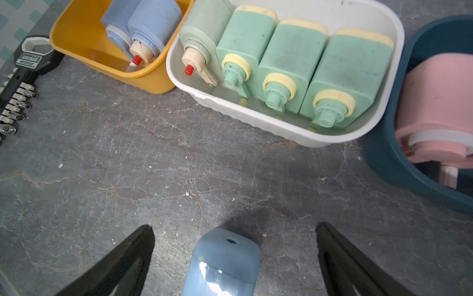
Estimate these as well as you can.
Operator: the loose blue sharpener relative to the jaws, all three axes please
(Unit: millimeters)
Robot: About 7 mm left, 44 mm down and 13 mm forward.
